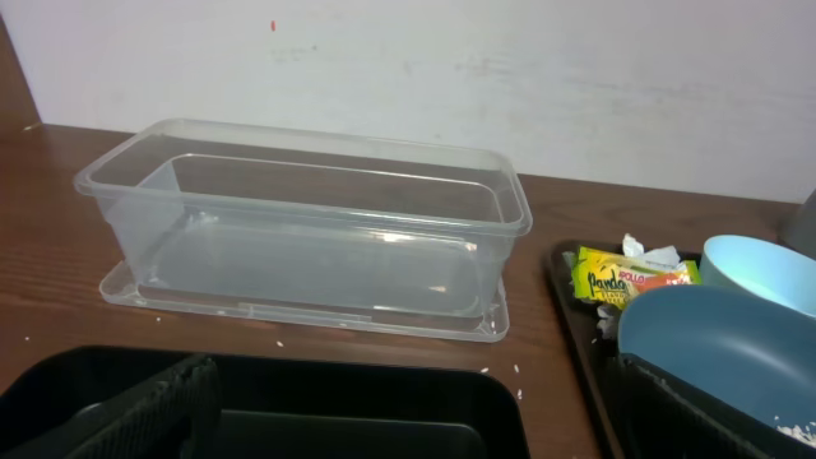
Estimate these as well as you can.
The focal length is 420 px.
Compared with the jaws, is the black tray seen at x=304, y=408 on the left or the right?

Left.

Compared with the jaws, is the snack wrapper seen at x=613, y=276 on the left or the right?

Right.

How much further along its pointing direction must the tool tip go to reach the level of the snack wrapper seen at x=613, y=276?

~22.5 centimeters.

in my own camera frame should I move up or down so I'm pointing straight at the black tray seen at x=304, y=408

Down.

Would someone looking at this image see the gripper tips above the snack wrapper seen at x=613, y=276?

No.

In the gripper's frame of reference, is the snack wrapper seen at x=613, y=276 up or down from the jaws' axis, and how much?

Down 11.5 centimeters.

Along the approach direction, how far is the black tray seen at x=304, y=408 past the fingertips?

~11.0 centimeters.

